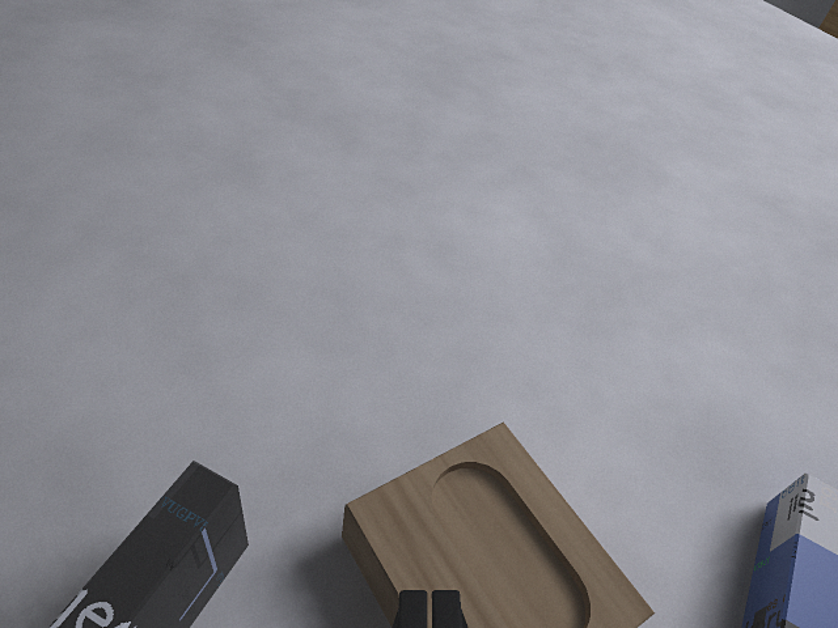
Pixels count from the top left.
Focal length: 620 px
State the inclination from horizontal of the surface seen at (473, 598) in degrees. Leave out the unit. 0
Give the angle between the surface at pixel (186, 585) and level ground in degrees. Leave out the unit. 90
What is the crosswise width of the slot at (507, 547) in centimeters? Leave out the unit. 2.6
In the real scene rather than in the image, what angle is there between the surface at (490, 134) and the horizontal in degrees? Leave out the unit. 0
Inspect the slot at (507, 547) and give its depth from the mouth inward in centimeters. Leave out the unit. 0.4
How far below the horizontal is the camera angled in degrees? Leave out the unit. 48
